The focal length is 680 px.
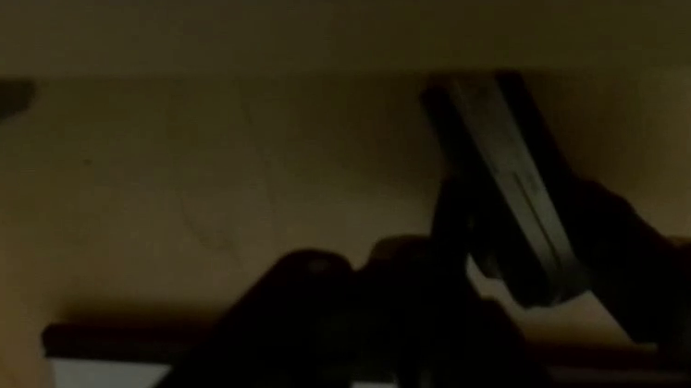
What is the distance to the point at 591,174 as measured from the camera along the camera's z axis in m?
0.159

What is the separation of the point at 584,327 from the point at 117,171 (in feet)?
0.409

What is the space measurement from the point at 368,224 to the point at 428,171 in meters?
0.020

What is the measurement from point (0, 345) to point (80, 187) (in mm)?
53

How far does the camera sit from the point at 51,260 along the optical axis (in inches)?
7.01

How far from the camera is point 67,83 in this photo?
15.9 centimetres

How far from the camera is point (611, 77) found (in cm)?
15.0

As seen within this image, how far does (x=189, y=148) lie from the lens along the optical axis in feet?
0.537

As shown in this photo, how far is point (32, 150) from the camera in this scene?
6.53 inches

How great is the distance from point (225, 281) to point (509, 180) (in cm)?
7.7

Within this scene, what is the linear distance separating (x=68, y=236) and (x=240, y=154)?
0.049m

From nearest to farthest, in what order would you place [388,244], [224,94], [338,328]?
[338,328] < [388,244] < [224,94]

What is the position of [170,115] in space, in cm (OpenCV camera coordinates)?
(-4.0, -1.8, 16.0)

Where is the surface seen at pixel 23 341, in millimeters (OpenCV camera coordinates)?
(-84, 38, 188)

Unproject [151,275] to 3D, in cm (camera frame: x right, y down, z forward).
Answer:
(-4.9, 2.1, 17.8)

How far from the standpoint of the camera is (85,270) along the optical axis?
17.9 centimetres

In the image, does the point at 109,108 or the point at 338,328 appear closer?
the point at 338,328

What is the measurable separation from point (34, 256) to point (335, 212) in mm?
76

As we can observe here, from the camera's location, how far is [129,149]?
0.165 meters

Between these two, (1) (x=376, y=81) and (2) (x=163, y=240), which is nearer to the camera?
(1) (x=376, y=81)

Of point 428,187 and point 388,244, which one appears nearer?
point 388,244

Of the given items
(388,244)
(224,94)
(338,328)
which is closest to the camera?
(338,328)

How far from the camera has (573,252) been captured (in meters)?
0.148
